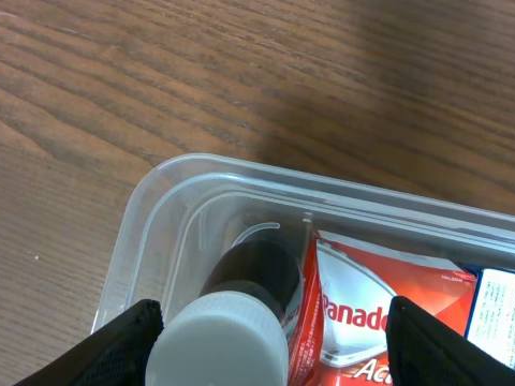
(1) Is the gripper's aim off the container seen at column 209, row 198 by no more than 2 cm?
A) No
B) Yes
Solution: A)
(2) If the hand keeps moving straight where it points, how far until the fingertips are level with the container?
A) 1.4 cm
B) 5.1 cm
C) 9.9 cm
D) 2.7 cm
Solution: C)
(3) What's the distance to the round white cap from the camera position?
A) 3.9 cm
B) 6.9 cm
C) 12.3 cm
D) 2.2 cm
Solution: B)
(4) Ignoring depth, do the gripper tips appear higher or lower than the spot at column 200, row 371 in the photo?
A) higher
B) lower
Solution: A)
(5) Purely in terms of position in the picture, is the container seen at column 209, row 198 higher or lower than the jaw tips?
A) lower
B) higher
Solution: B)
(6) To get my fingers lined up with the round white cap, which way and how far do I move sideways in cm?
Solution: left 0.8 cm
